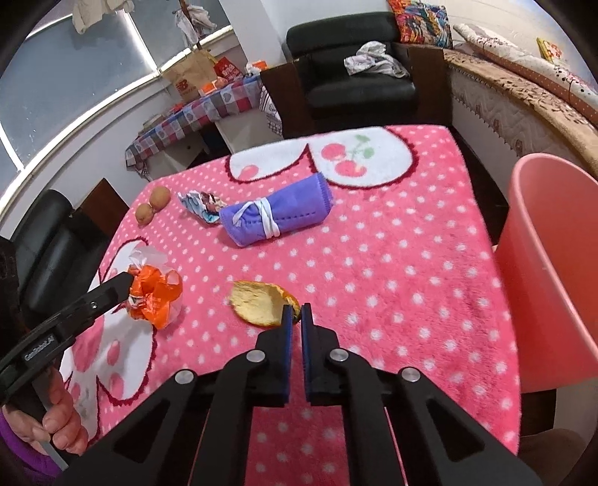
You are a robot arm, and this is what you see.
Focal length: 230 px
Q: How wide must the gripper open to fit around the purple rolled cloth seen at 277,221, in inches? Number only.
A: 1.4
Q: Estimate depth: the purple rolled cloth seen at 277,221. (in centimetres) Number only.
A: 18.5
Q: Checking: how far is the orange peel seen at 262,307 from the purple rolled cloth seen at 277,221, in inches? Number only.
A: 2.8
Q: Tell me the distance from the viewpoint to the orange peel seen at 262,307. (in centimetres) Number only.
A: 15.4
